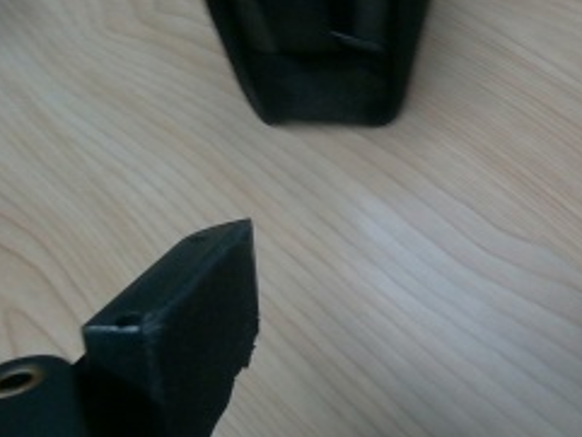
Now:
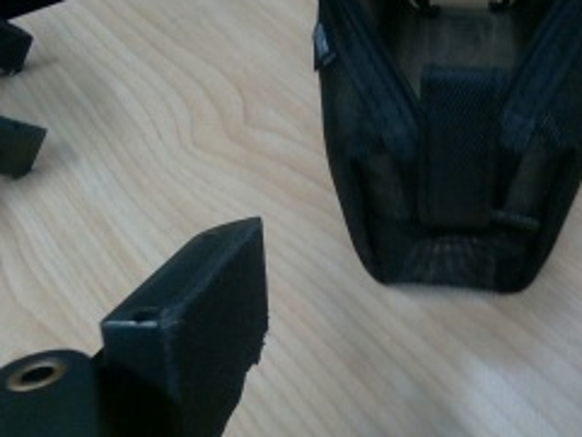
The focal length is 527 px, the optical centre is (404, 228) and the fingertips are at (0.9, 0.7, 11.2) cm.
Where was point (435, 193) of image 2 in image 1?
[286, 12]
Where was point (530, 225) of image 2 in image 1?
[377, 51]
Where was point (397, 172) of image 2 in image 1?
[256, 1]
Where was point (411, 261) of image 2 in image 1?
[288, 99]
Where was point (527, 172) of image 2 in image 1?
out of view
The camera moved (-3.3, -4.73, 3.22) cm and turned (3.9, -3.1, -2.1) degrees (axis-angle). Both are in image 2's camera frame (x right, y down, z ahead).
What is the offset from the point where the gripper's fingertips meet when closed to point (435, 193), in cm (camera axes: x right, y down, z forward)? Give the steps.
Same point in image 1: (286, 12)
Lens distortion: small
With the camera's turn undone = (286, 12) rotated by (-3.9, 3.1, 2.1) degrees = (325, 51)
Parallax in y = 51 - 193 = -142 px
Pixels from centre = 51 - 228 = -177 px
Depth = (focal length * move down - pixels from centre * move ahead) / parallax = (527 * (-4.73) - (-177) * 3.22) / (-142) = (-2492.71 - (-569.94)) / (-142) = -1922.77 / (-142) = 13.5 cm
Right of the camera = (x - centre x) * depth / focal length = (435 - 404) * 13.5 / 527 = 0.8 cm
Down from the camera = (y - centre y) * depth / focal length = (193 - 228) * 13.5 / 527 = -0.9 cm
Offset = (right, down, depth) - fingertips = (0.8, -0.9, 13.5) - (0.9, 0.7, 11.2) = (-0.1, -1.6, 2.3) cm
If I closed now, would that point be between the fingertips? no
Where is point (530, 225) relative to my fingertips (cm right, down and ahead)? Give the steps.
Same point in image 1: (377, 51)
Lens distortion: small
With the camera's turn undone = (377, 51) rotated by (-3.9, 3.1, 2.1) degrees = (412, 90)
Parallax in y = 90 - 225 = -135 px
Pixels from centre = 90 - 228 = -138 px
Depth = (focal length * move down - pixels from centre * move ahead) / parallax = (527 * (-4.73) - (-138) * 3.22) / (-135) = (-2492.71 - (-444.36)) / (-135) = -2048.35 / (-135) = 15.2 cm
Right of the camera = (x - centre x) * depth / focal length = (530 - 404) * 15.2 / 527 = 3.6 cm
Down from the camera = (y - centre y) * depth / focal length = (225 - 228) * 15.2 / 527 = -0.1 cm
Offset = (right, down, depth) - fingertips = (3.6, -0.1, 15.2) - (0.9, 0.7, 11.2) = (2.7, -0.8, 4.0) cm
If I closed now, would that point be between the fingertips? no
